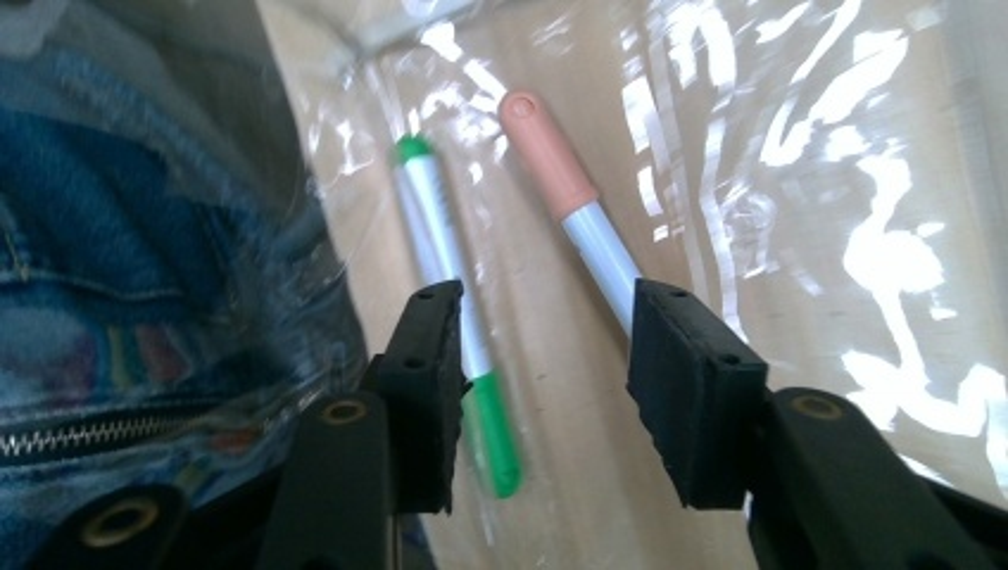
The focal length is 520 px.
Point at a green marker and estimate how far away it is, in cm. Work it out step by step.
Position in the image: (417, 172)
Edge pixels: (406, 139), (509, 495)
Size in pixels = sqrt((509 - 406)^2 + (495 - 139)^2) = 371 px
Actual size: about 13.4 cm
Depth = focal length * actual size / size in pixels = 520 * 13.4 / 371 = 18.8 cm
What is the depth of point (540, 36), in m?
0.18
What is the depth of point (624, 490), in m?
0.20
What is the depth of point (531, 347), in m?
0.20
